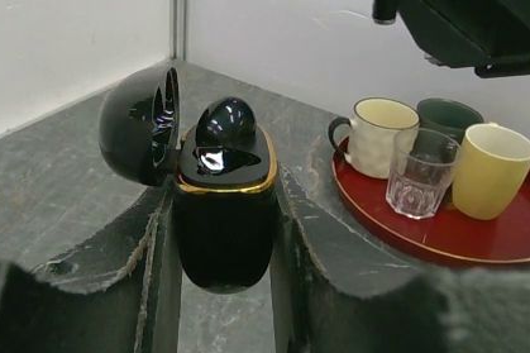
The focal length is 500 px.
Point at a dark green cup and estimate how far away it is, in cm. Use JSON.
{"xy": [448, 117], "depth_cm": 69.9}
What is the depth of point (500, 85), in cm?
73.9
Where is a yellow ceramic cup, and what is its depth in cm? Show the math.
Pixel: (499, 156)
Opposite edges: (474, 216), (506, 128)
Size in the image = sqrt((506 - 474)**2 + (216 - 128)**2) = 94 px
Actual size ~ 11.8 cm
Depth = focal length * actual size / size in the image = 500 * 11.8 / 94 = 62.8 cm
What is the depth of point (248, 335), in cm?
46.4
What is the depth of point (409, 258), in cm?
56.4
